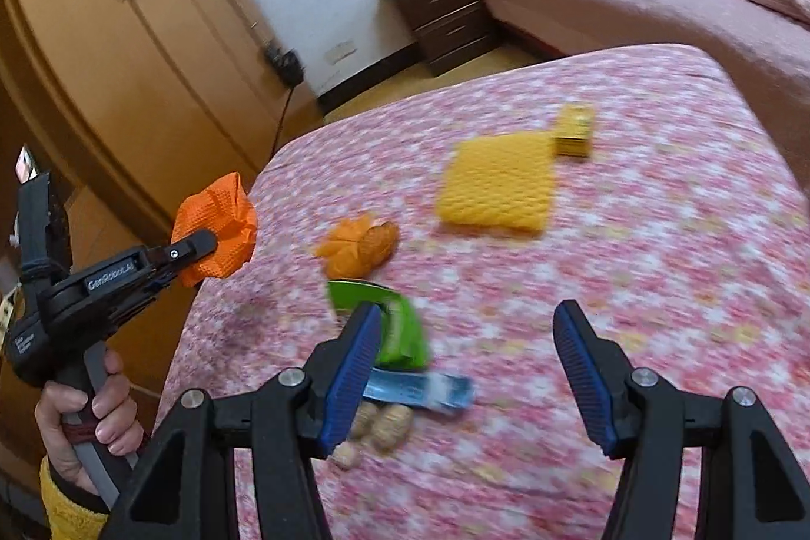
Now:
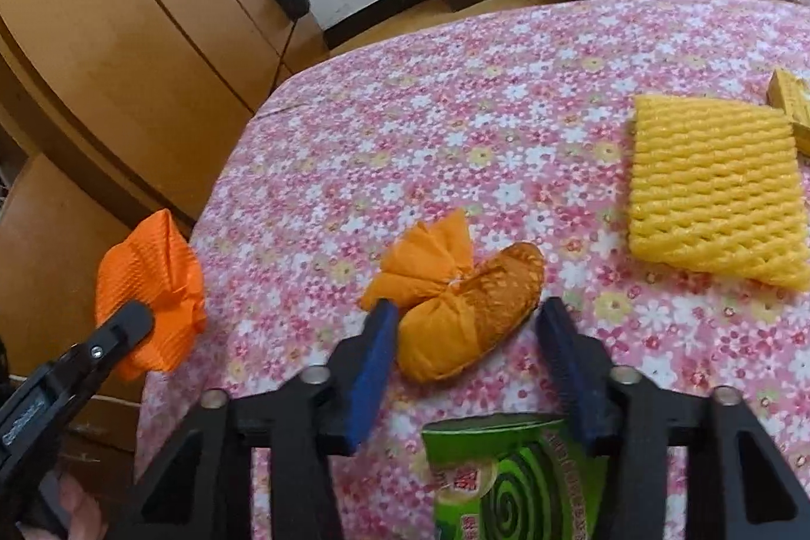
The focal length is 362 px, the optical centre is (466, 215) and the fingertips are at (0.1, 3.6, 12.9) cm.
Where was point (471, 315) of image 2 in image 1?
[356, 246]
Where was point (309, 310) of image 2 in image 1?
[294, 270]
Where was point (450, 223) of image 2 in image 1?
[365, 217]
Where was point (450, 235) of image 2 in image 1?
[363, 222]
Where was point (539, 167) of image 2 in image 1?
[413, 187]
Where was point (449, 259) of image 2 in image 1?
[357, 231]
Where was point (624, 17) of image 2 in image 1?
[489, 90]
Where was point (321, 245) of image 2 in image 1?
[304, 239]
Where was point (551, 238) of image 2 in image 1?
[411, 220]
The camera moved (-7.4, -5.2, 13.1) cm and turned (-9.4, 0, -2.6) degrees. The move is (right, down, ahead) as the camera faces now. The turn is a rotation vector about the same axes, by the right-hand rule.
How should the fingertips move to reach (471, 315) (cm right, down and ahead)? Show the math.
Same point in image 1: (356, 246)
Lens distortion: small
With the camera's turn undone = (356, 246) rotated by (9.4, 0, 2.6) degrees = (356, 181)
Parallax in y = 181 - 315 = -134 px
Pixels from centre = 181 - 215 = -34 px
Depth = (focal length · move down - pixels from centre · move ahead) / parallax = (362 · (-5.2) - (-34) · 13.1) / (-134) = (-1882.4 - (-445.4)) / (-134) = -1437 / (-134) = 10.7 cm
Right of the camera = (x - centre x) · depth / focal length = (471 - 466) · 10.7 / 362 = 0.1 cm
Down from the camera = (y - centre y) · depth / focal length = (315 - 215) · 10.7 / 362 = 3.0 cm
Offset = (right, down, depth) - fingertips = (0.1, 3.0, 10.7) - (0.1, 3.6, 12.9) = (0.0, -0.6, -2.2) cm
Would closing now pinch that exact spot? maybe
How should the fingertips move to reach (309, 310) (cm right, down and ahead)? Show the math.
Same point in image 1: (294, 270)
Lens distortion: significant, but it mostly cancels in the depth
With the camera's turn undone = (294, 270) rotated by (9.4, 0, 2.6) degrees = (295, 202)
Parallax in y = 202 - 310 = -108 px
Pixels from centre = 202 - 215 = -13 px
Depth = (focal length · move down - pixels from centre · move ahead) / parallax = (362 · (-5.2) - (-13) · 13.1) / (-108) = (-1882.4 - (-170.3)) / (-108) = -1712.1 / (-108) = 15.9 cm
Right of the camera ≈ -7.5 cm
Down from the camera ≈ 4.5 cm
Offset = (right, down, depth) - fingertips = (-7.5, 4.5, 15.9) - (0.1, 3.6, 12.9) = (-7.6, 0.9, 3.0) cm
Would closing now pinch that exact spot? no
